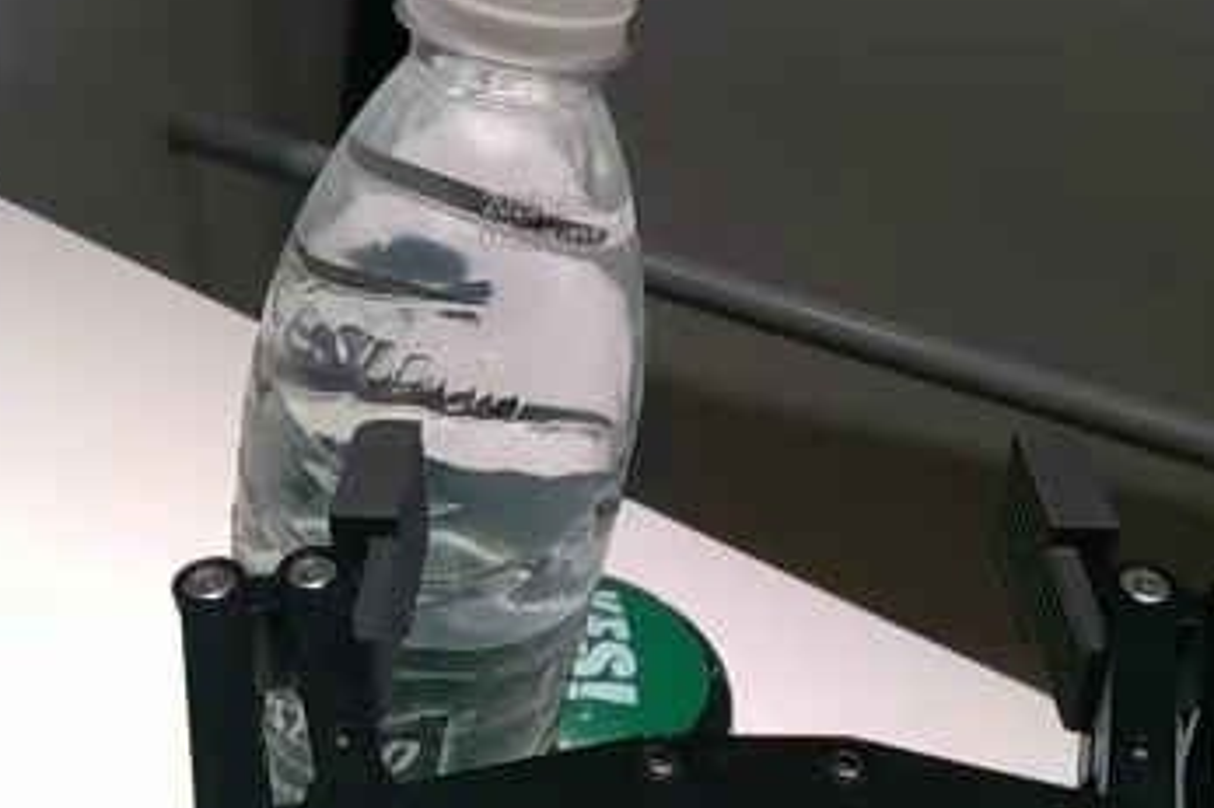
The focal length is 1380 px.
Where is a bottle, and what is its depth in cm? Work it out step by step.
Location: (460, 365)
Edge pixels: (275, 280), (640, 364)
Size in pixels = sqrt((640 - 275)^2 + (364 - 280)^2) = 375 px
Physical size ≈ 5.4 cm
Depth = focal length * physical size / size in pixels = 1380 * 5.4 / 375 = 19.9 cm
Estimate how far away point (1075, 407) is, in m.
0.666
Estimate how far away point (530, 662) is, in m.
0.212
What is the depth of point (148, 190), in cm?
71.1
